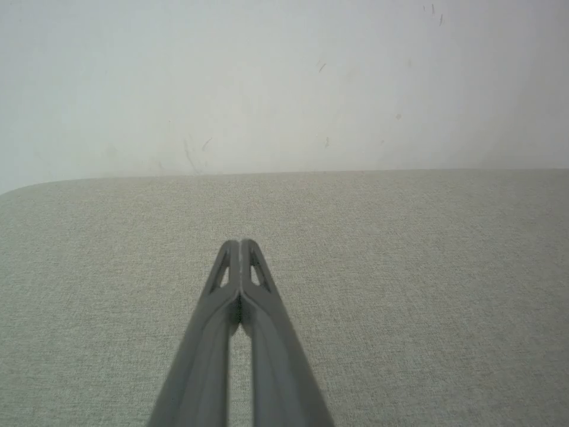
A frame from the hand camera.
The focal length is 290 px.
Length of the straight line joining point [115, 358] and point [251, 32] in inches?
18.0 in.

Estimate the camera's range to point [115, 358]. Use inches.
7.1 in.

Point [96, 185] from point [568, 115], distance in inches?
34.8 in.

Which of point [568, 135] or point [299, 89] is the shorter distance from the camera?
Point [299, 89].

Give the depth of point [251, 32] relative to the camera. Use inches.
17.2 in.

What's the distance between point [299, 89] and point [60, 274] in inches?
17.2 in.

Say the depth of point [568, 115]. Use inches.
24.5 in.

